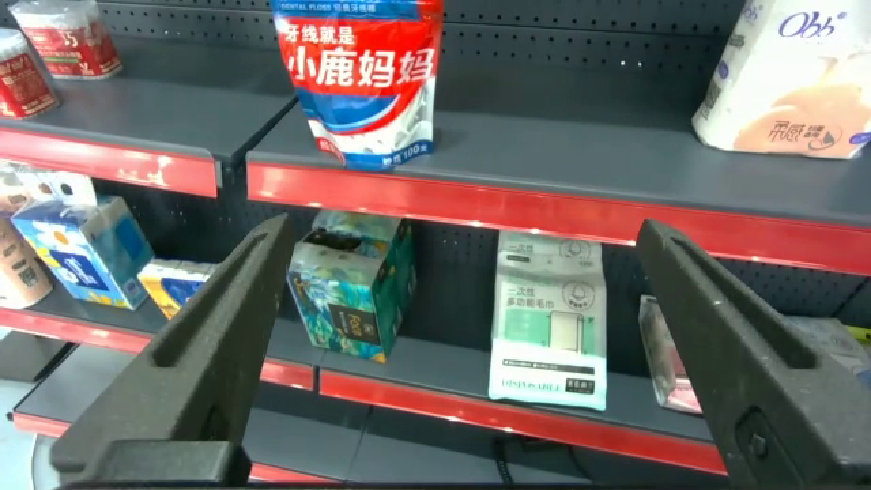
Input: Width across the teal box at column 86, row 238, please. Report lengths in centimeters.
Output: My estimate is 24.6 cm.
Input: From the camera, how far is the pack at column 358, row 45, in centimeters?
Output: Approximately 38.2 cm.
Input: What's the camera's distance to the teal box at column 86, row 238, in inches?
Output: About 32.1 in.
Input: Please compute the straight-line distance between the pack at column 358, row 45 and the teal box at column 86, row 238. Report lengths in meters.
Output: Just about 0.735 m.
